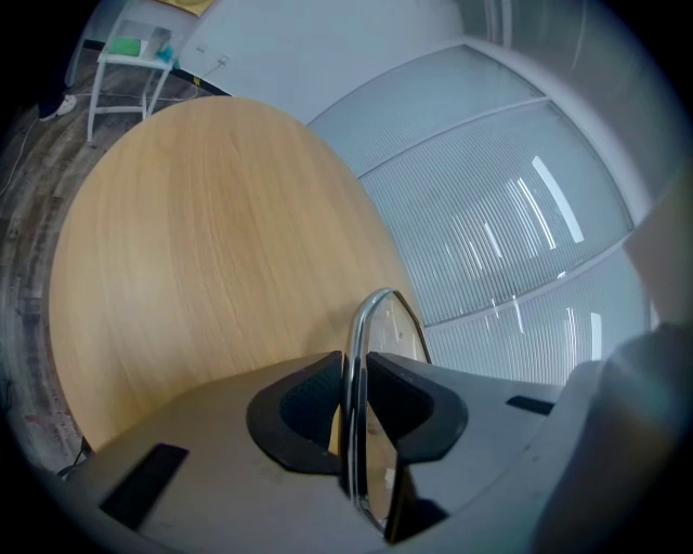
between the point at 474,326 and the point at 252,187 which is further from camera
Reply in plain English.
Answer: Probably the point at 474,326.
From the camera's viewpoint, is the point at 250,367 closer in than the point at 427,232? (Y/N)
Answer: Y.
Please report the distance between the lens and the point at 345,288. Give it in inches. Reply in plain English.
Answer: It's roughly 9.9 inches from the lens.
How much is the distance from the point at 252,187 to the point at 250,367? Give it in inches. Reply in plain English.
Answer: It comes to 7.0 inches.
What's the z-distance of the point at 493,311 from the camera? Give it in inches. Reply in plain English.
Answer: The camera is 25.8 inches from the point at 493,311.
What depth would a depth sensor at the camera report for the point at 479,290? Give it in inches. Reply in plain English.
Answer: It's roughly 27.4 inches from the lens.
